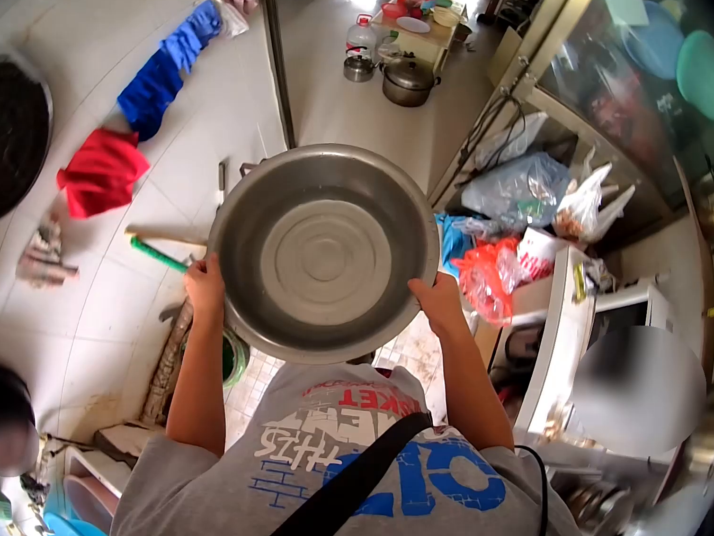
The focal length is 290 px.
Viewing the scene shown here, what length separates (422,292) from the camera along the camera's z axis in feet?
1.473

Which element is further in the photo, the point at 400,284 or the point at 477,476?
the point at 400,284

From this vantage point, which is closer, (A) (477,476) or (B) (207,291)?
(A) (477,476)

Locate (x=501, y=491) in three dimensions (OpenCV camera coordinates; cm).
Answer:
(14.1, 21.3, 19.2)

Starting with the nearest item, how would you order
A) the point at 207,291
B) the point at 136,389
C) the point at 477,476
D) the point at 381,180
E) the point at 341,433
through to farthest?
the point at 477,476
the point at 341,433
the point at 207,291
the point at 381,180
the point at 136,389

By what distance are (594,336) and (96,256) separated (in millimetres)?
1460

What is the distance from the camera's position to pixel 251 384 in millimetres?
1274

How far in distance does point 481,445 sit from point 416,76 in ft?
6.402

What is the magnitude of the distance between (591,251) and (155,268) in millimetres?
1771

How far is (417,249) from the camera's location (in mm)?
523

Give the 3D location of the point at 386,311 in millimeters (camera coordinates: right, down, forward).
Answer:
(55, 82, 547)

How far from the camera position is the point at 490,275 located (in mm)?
1195

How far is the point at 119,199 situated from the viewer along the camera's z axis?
0.521 metres

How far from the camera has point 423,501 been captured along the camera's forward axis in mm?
176

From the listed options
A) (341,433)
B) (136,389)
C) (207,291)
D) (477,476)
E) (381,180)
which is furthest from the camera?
(136,389)

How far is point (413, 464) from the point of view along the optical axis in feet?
0.713

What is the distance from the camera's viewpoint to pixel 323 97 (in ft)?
5.726

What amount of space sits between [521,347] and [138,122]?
1398 millimetres

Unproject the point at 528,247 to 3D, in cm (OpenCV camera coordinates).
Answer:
(69.6, -8.4, 103.5)

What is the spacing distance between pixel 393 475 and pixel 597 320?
3.015ft

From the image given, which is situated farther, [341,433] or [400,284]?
[400,284]

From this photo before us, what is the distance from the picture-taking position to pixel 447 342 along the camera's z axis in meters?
0.422

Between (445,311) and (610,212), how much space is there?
96.1 centimetres
